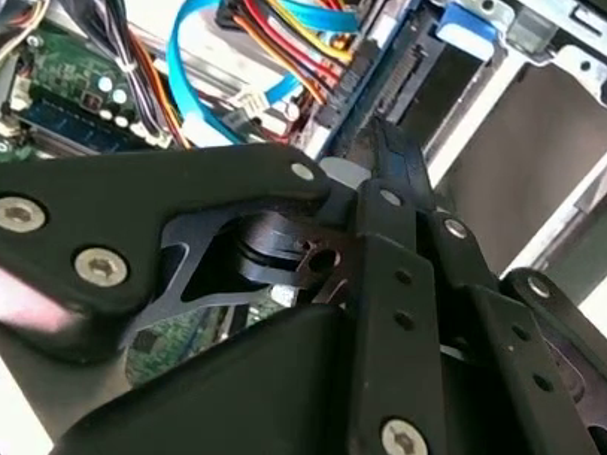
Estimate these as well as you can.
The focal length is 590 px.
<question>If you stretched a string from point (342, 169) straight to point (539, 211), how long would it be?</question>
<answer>13.4cm</answer>
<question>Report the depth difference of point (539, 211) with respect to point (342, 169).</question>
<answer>10.1cm</answer>
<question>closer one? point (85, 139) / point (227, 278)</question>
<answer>point (227, 278)</answer>
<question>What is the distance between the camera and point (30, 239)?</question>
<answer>7.2cm</answer>
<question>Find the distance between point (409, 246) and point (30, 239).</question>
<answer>6.4cm</answer>
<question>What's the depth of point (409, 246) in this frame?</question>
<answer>11.0cm</answer>
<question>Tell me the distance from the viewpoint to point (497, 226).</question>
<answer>26.8cm</answer>
